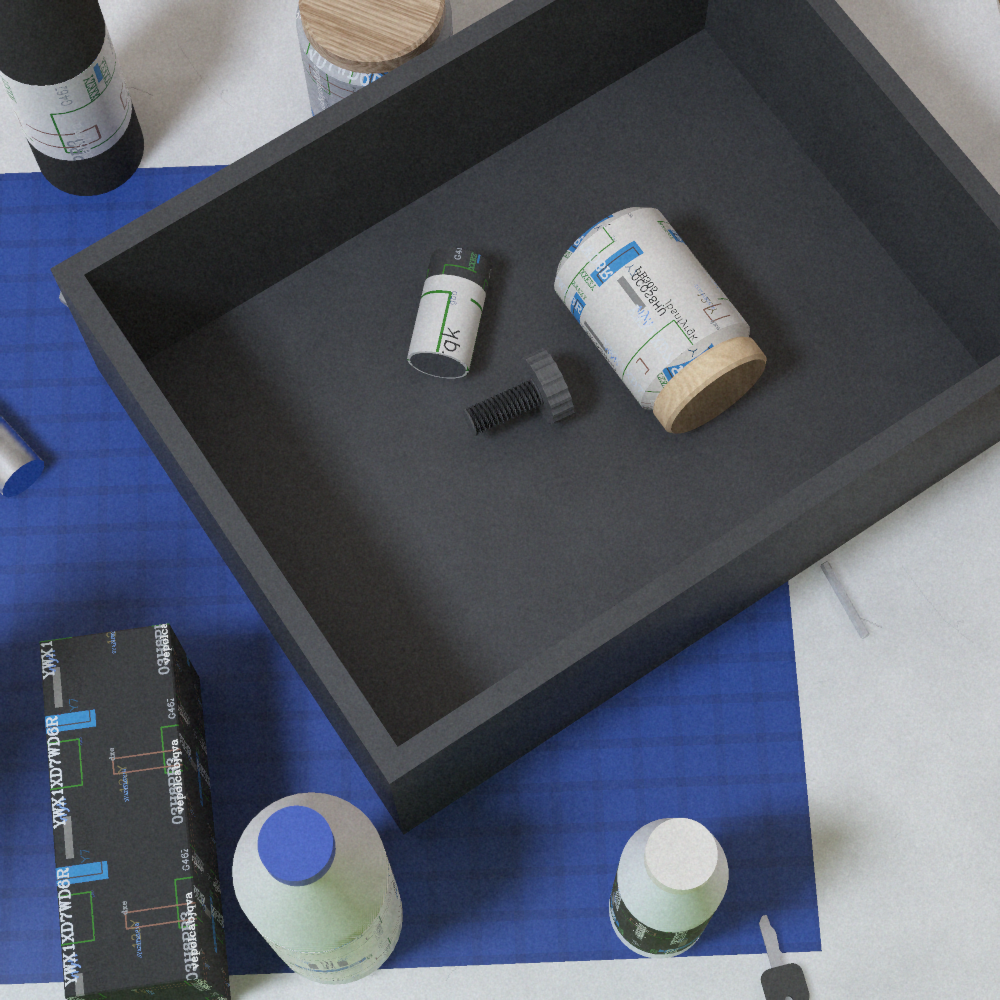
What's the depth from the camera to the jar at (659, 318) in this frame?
1.031 m

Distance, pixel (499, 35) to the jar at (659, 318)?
0.162 m

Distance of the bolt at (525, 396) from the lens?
1.062 m

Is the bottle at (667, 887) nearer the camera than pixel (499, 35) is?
yep

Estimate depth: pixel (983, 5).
1.172 m

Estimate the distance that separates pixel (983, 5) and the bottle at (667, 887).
0.579 m

